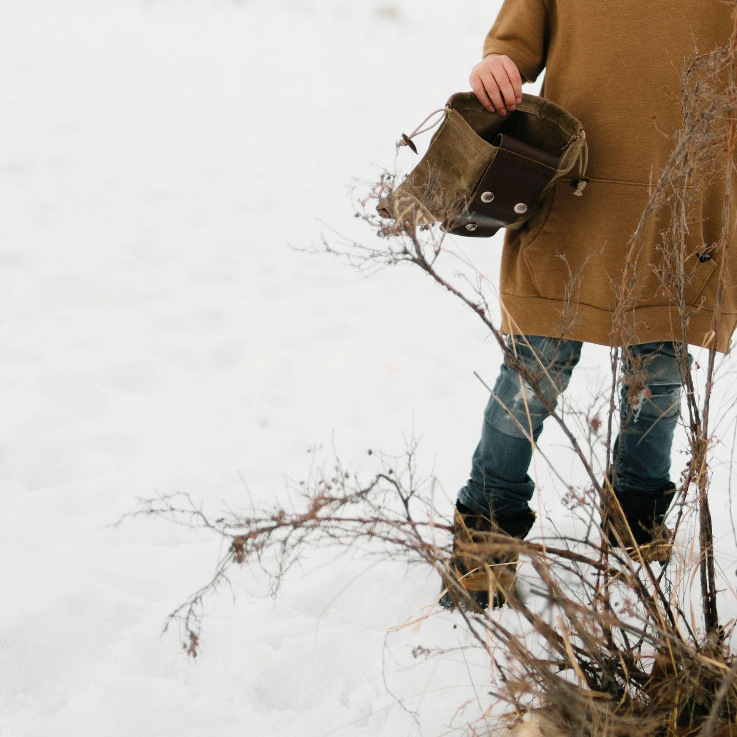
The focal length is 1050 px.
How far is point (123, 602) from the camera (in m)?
1.45
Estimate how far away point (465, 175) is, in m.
1.33
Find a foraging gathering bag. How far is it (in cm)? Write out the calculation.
Position in the image: (489, 167)
Opposite edges: (380, 213), (582, 127)
Apparent size = sqrt((582 - 380)**2 + (213 - 127)**2) = 220 px
Actual size ~ 27.8 cm
Depth = focal length * actual size / apparent size = 1050 * 27.8 / 220 = 132.7 cm
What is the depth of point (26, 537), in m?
1.57
